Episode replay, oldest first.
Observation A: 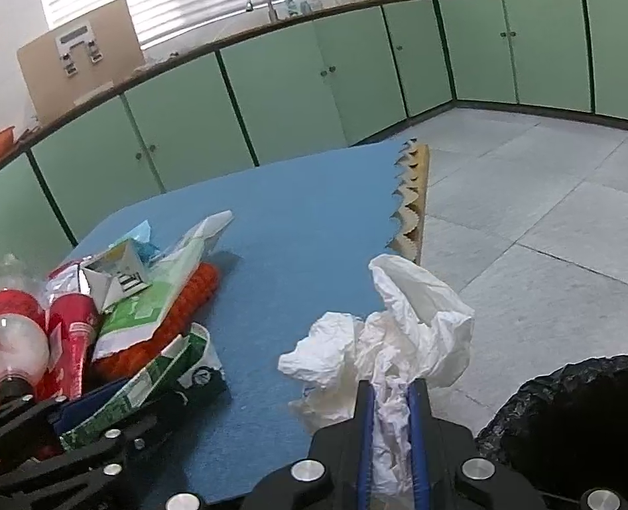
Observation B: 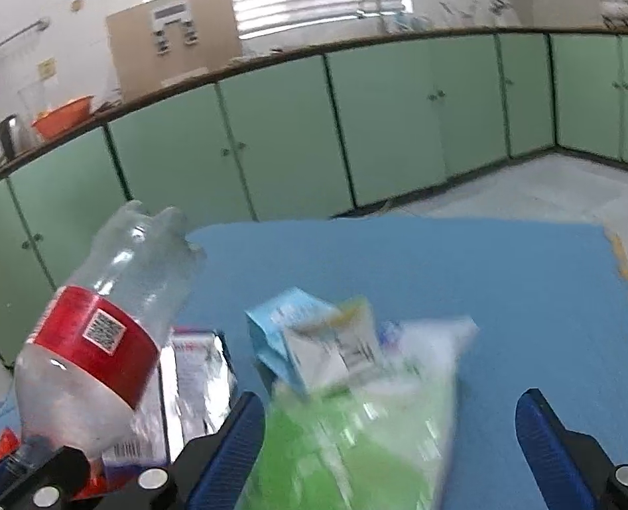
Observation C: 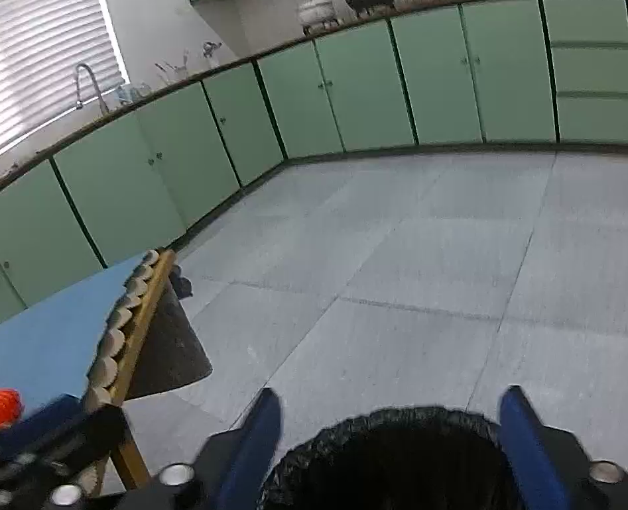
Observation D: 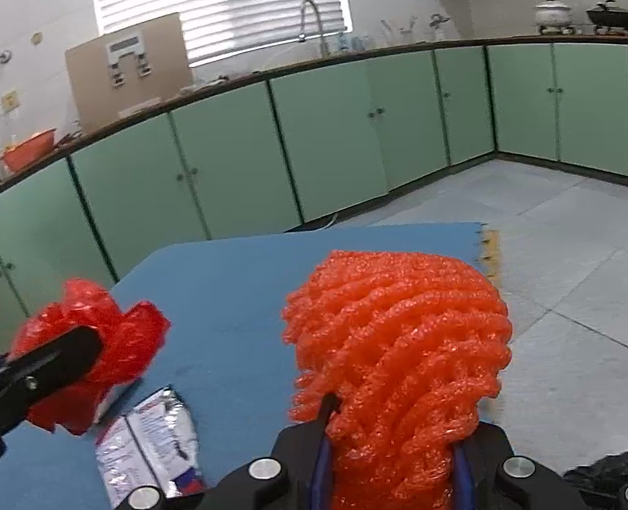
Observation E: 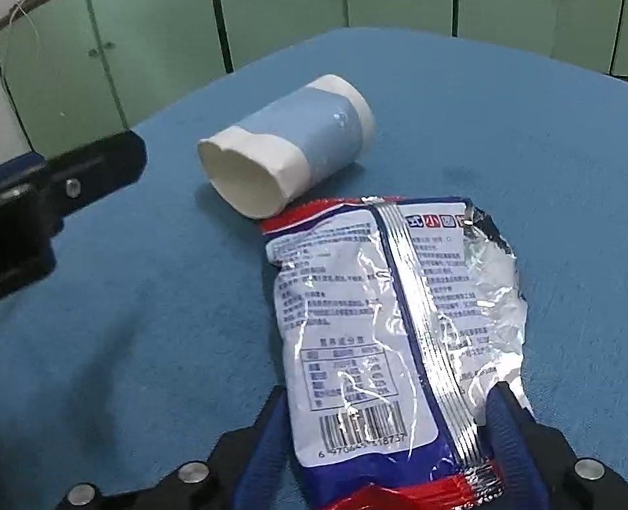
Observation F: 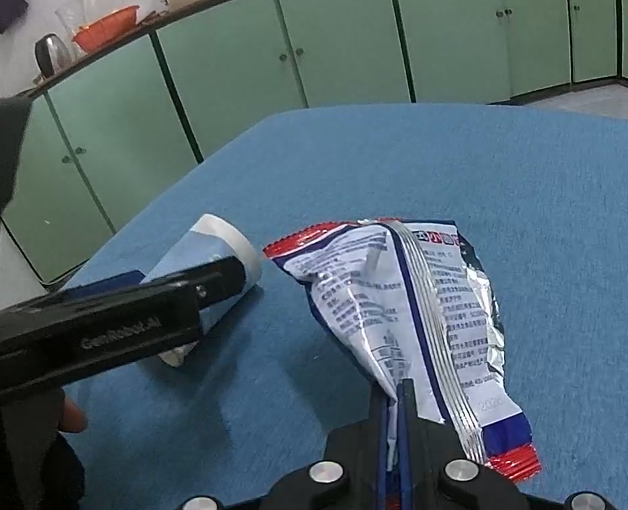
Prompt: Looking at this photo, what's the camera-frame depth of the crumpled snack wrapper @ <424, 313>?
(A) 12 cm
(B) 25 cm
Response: (A) 12 cm

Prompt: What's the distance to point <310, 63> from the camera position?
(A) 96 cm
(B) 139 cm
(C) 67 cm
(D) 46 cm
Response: (B) 139 cm

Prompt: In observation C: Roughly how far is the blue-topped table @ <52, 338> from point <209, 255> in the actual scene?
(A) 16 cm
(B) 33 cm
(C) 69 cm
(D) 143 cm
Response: (D) 143 cm

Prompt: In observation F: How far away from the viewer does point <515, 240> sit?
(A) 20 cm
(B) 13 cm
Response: (A) 20 cm

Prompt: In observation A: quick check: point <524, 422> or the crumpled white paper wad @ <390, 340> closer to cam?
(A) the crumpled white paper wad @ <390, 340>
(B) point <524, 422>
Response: (A) the crumpled white paper wad @ <390, 340>

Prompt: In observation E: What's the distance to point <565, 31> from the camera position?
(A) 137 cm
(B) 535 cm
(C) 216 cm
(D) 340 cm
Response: (A) 137 cm

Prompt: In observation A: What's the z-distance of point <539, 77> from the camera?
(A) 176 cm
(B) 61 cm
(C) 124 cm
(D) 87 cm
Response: (A) 176 cm

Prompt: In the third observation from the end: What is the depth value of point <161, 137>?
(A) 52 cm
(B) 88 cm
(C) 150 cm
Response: (C) 150 cm

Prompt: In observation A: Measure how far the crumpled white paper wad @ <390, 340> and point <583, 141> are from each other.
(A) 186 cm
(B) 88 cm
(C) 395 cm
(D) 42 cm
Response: (A) 186 cm

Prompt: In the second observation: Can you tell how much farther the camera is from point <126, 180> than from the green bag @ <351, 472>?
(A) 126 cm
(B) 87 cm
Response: (A) 126 cm

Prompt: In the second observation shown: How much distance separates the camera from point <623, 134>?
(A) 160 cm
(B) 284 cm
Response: (A) 160 cm

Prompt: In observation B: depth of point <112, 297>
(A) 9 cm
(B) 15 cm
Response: (B) 15 cm

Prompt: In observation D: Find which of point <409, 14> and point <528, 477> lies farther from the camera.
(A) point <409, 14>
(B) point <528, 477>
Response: (A) point <409, 14>

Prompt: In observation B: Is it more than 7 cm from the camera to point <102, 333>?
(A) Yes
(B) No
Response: (A) Yes

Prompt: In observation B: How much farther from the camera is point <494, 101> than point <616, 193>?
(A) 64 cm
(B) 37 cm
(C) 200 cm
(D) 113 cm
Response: (B) 37 cm

